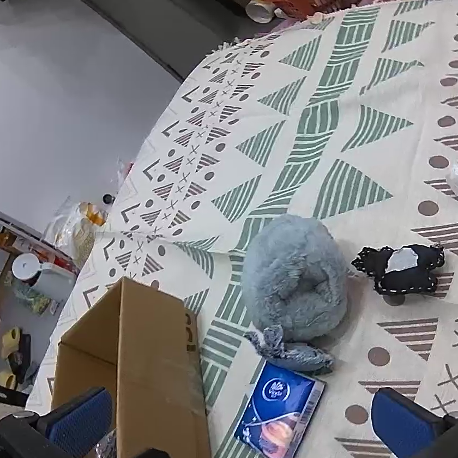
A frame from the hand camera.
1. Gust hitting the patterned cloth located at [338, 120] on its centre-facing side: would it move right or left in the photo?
right
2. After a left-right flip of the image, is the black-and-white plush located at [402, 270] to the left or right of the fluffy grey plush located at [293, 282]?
left
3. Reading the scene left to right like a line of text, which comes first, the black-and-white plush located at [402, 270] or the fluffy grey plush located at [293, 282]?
the fluffy grey plush
